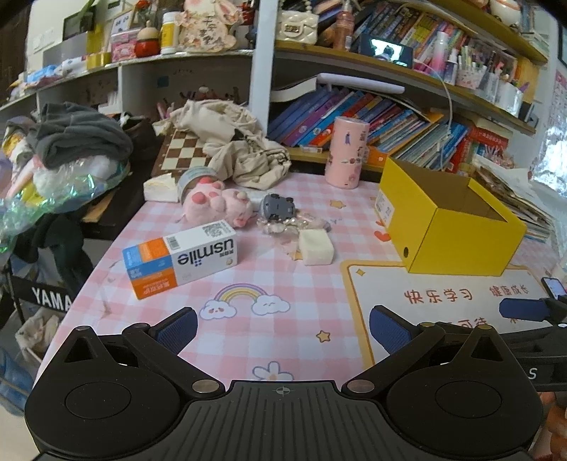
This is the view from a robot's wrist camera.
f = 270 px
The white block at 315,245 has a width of 2 inches.
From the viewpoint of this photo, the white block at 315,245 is 15 inches away.
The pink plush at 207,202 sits 15 inches from the camera.
